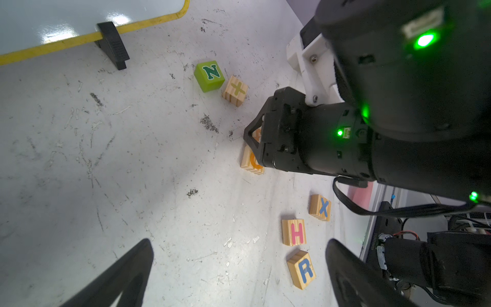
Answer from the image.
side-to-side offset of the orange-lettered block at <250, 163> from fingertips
Probably 1 centimetre to the right.
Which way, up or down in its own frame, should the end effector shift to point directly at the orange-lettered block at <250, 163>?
Go down.
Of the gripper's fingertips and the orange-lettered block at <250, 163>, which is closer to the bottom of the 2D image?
The gripper's fingertips are nearer the bottom of the 2D image than the orange-lettered block at <250, 163>.
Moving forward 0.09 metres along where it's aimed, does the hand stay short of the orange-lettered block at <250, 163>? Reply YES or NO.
YES
